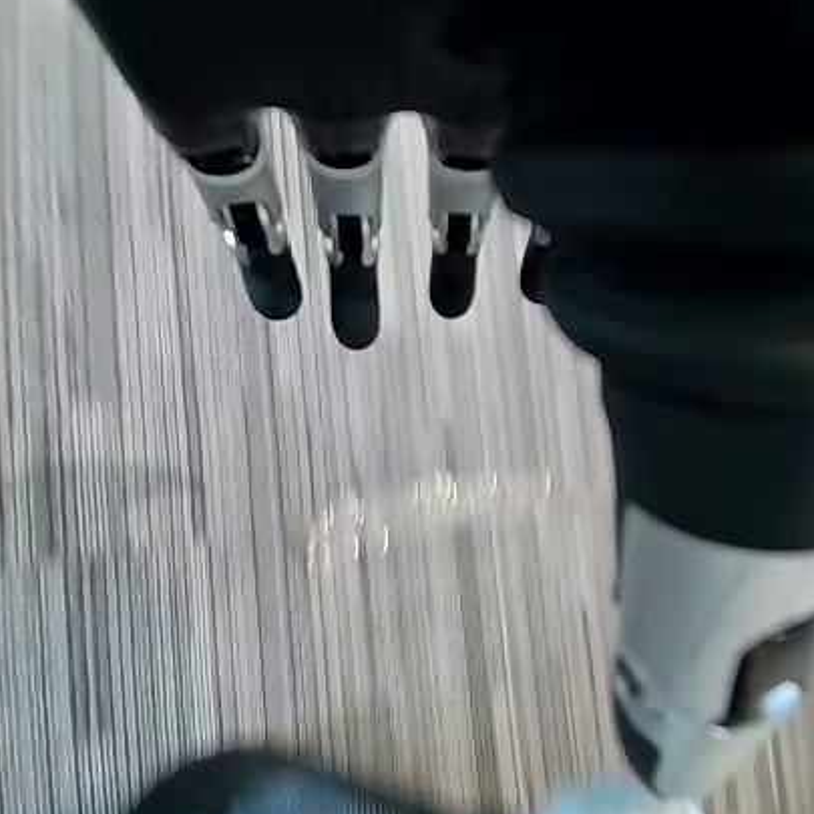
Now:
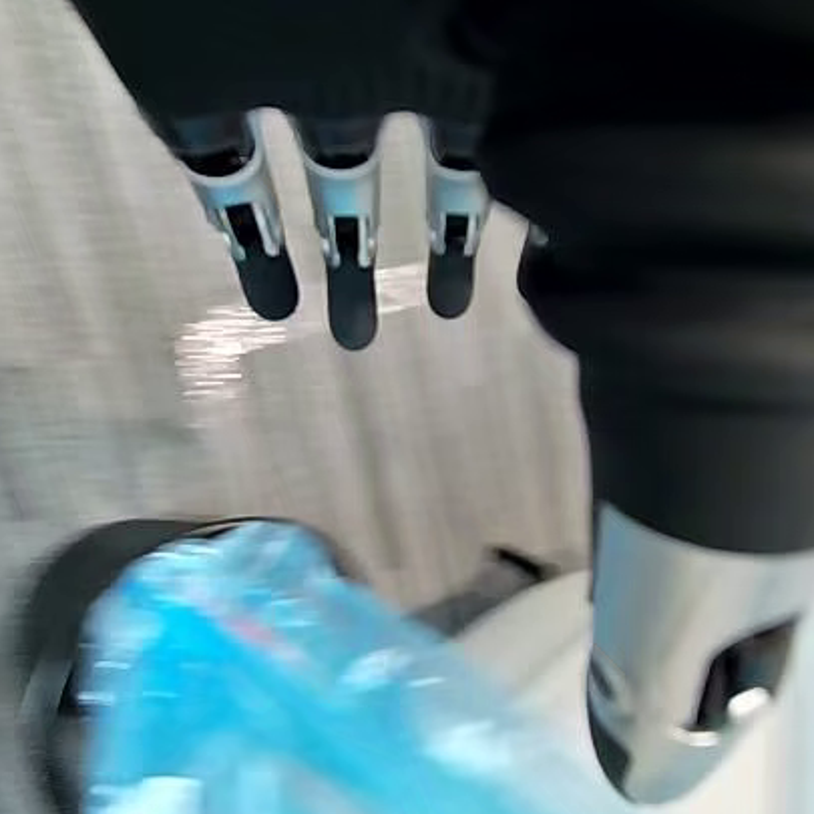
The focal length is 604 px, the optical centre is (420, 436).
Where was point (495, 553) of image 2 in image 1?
hidden
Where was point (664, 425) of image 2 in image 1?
on the gripper
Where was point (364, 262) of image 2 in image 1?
on the gripper
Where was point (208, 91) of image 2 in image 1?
on the gripper
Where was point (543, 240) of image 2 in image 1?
on the gripper
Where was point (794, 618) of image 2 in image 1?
on the gripper
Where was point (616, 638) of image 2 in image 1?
on the gripper
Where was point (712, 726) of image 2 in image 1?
on the gripper
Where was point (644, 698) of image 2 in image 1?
on the gripper
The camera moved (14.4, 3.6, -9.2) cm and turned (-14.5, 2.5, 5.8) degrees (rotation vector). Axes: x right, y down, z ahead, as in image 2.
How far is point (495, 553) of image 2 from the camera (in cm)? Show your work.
Match in image 1: hidden, so can't triangulate
Depth ~ 94.4 cm
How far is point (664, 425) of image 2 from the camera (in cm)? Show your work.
Match in image 1: it moves with the camera, so can't triangulate
Depth ~ 5.3 cm
